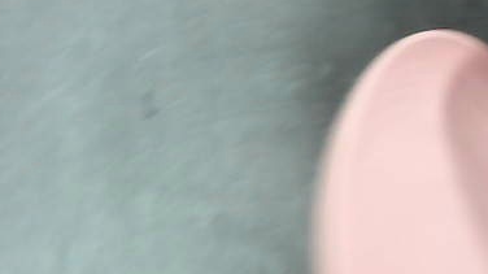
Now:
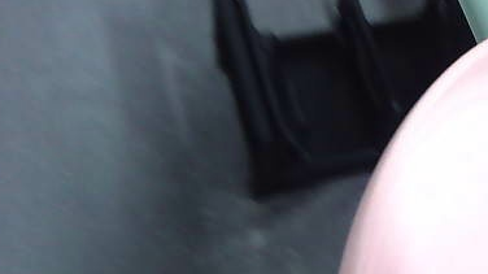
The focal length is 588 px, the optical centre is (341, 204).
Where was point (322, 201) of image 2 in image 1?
out of view
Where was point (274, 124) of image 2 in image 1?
out of view
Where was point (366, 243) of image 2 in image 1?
moved
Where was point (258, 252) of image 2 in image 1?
out of view
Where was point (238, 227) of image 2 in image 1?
out of view
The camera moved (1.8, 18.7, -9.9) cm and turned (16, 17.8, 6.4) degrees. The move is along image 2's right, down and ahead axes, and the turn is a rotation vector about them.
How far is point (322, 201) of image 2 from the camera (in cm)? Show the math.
In image 1: out of view, so can't triangulate
Depth ≈ 39.8 cm
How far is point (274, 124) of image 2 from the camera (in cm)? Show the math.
In image 1: out of view, so can't triangulate
Depth ≈ 32.8 cm
